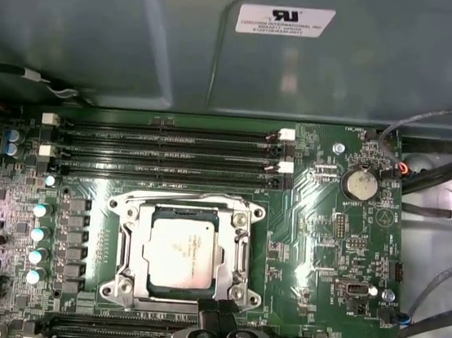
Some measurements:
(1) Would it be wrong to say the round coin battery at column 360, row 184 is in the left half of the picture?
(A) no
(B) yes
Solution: (B) yes
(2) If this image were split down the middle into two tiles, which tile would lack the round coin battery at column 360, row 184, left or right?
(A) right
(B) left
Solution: (B) left
